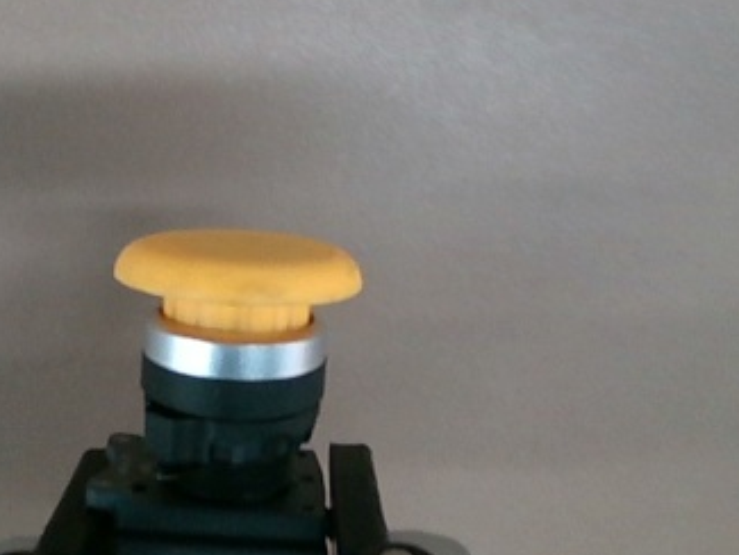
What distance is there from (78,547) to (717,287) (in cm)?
19.1

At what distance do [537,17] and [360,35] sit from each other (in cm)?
4.7

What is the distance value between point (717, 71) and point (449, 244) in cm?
8.6

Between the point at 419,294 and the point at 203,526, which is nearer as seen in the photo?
the point at 203,526

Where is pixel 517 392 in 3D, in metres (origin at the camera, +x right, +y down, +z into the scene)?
(0.040, 0.031, 0.253)

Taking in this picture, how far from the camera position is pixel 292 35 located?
0.223m

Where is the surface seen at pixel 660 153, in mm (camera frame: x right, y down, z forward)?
(79, -34, 244)

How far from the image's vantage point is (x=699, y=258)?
0.252 metres

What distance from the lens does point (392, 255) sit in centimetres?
24.0

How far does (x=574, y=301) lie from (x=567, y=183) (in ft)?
0.107

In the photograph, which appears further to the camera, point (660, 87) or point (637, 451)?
point (637, 451)

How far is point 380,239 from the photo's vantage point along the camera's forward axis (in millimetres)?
238

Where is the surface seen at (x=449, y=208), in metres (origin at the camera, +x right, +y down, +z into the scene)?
(0.021, -0.019, 0.239)

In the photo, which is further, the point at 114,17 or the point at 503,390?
the point at 503,390

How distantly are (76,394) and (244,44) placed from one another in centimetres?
10.4

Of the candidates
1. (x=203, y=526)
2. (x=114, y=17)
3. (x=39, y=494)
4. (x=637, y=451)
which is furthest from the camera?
(x=637, y=451)

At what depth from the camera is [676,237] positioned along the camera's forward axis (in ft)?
0.821

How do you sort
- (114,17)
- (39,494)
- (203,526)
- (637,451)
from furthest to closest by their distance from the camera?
1. (637,451)
2. (39,494)
3. (114,17)
4. (203,526)

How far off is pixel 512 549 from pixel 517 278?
3.06 inches

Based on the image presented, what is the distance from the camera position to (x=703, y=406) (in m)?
0.262

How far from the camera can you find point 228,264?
139 millimetres

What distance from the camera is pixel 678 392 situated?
260 millimetres

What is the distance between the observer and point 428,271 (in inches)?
9.53
